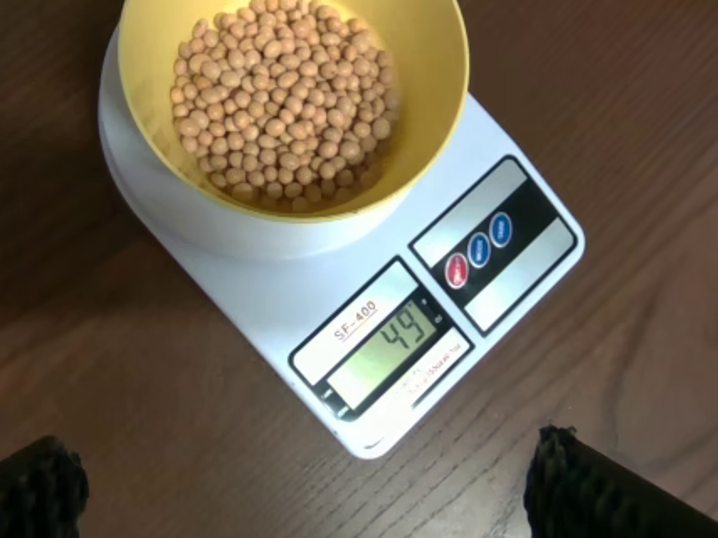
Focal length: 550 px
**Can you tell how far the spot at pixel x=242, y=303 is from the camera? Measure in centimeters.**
22.9 cm.

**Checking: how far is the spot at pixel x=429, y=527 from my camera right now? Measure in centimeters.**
25.5 cm.

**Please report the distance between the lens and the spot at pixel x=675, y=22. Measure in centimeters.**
31.9 cm.

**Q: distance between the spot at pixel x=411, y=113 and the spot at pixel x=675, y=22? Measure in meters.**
0.198 m.

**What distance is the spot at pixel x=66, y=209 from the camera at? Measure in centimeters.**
24.3 cm.

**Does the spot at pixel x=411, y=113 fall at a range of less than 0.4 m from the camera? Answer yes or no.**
Yes.

